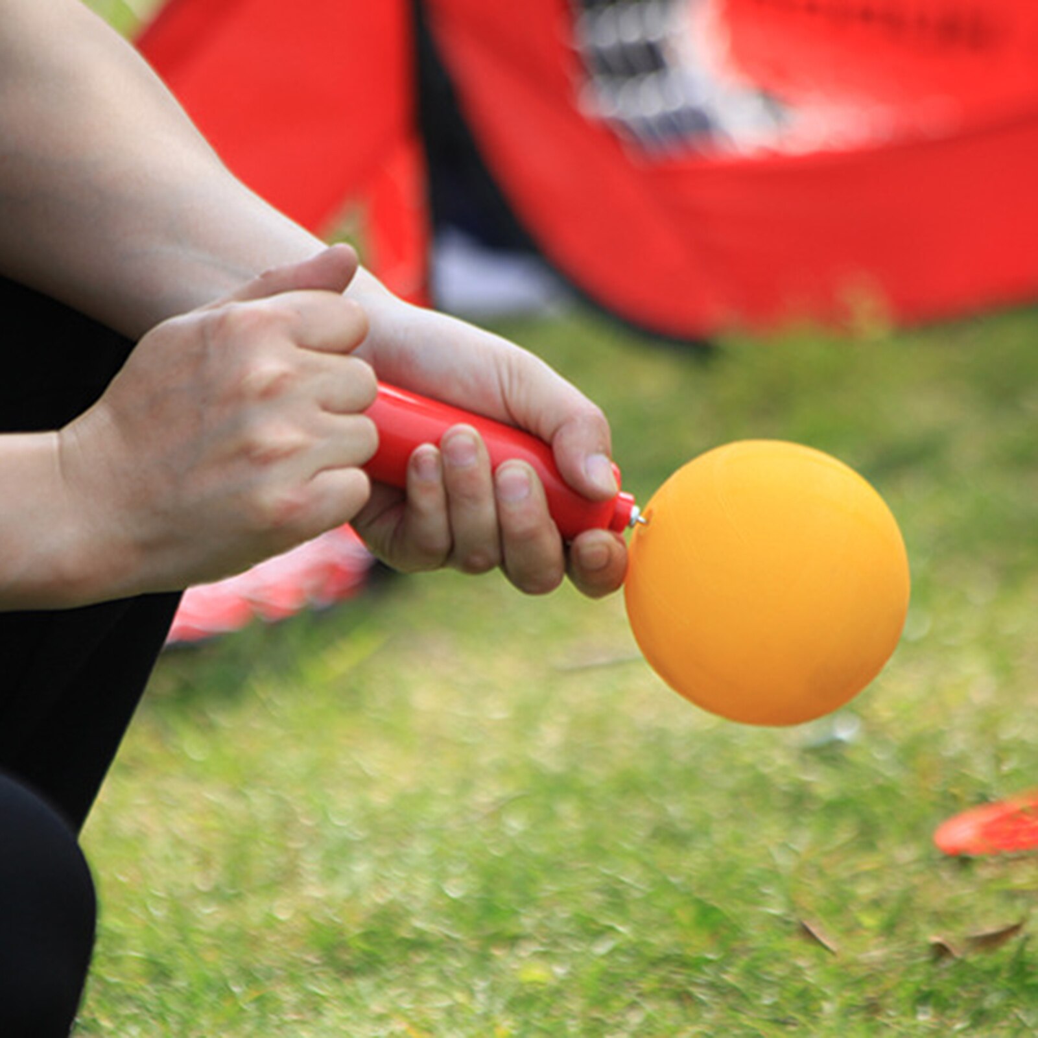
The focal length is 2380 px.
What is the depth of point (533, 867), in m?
0.993
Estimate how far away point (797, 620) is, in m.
0.777
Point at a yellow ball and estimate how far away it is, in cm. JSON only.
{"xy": [767, 581], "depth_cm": 77.5}
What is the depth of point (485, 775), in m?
1.100
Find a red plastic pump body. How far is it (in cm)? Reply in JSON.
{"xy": [502, 445], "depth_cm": 77.1}
